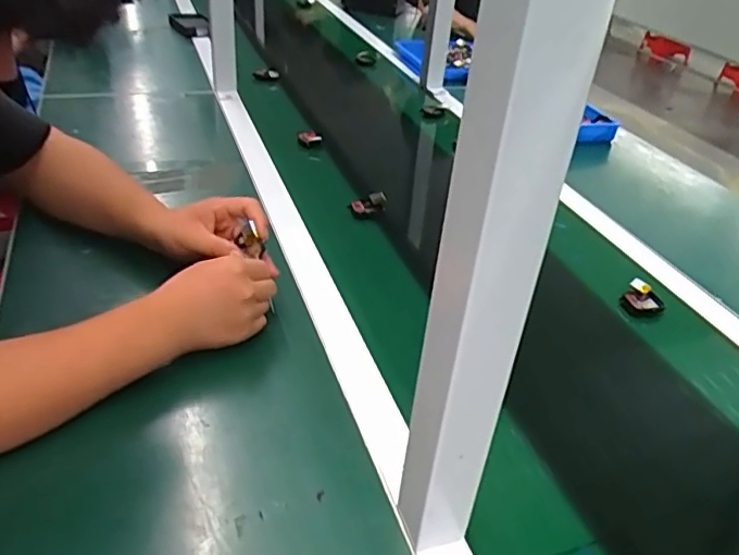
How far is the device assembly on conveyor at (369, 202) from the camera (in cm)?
84.9
